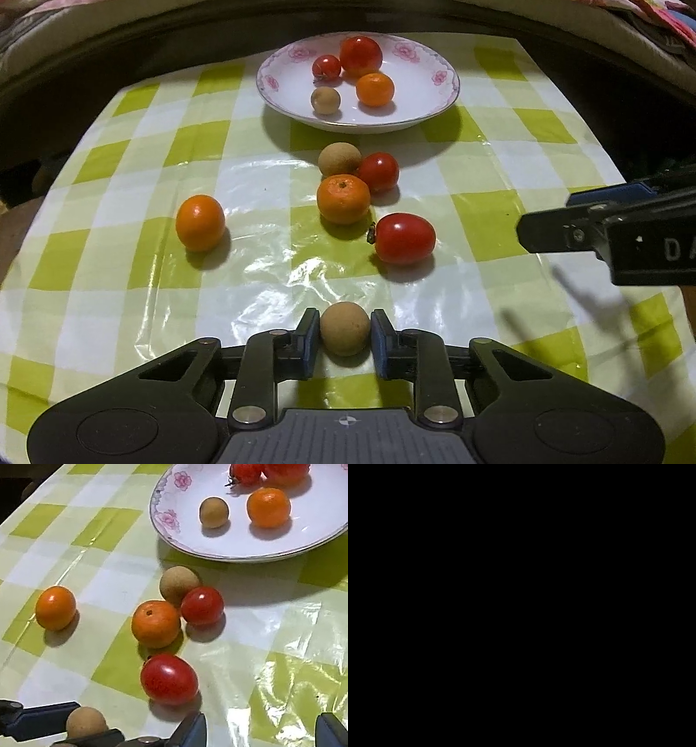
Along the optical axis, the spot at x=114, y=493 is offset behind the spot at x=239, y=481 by 7.8 centimeters.
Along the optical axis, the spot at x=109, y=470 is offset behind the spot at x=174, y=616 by 19.2 centimeters.
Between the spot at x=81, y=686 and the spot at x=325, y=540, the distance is 19.1 centimeters.
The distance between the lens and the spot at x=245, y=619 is 25.8 centimeters.
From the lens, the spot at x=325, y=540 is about 23.5 centimeters away.
